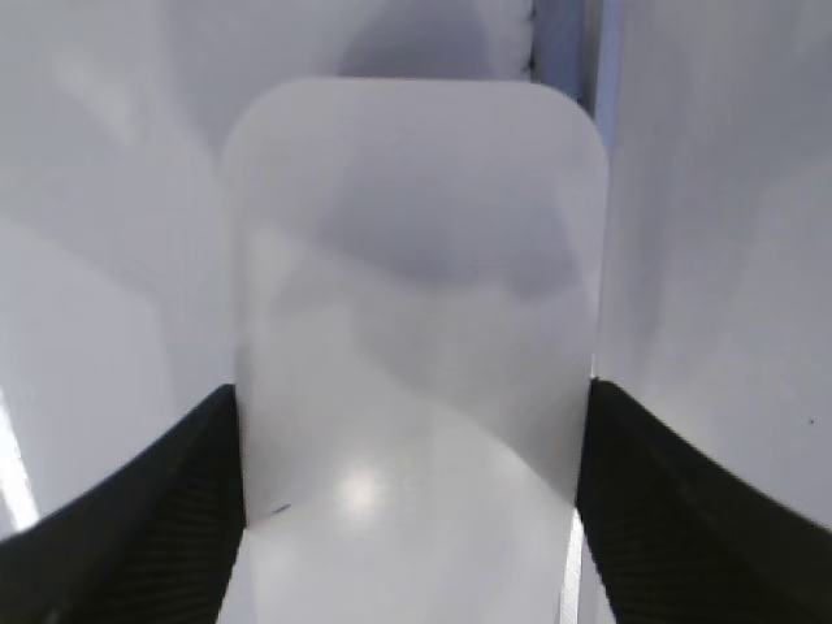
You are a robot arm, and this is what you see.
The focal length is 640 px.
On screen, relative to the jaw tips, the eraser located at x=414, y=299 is higher.
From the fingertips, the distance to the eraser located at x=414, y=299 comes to 0.028 meters.
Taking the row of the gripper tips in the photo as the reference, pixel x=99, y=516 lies below it.
